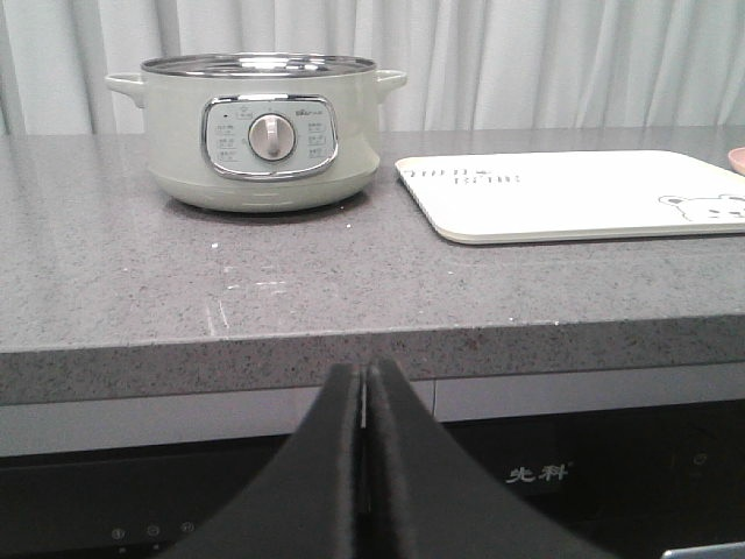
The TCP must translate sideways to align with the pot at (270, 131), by 6.8 cm to the left.
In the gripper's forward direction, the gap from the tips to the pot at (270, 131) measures 39.6 cm.
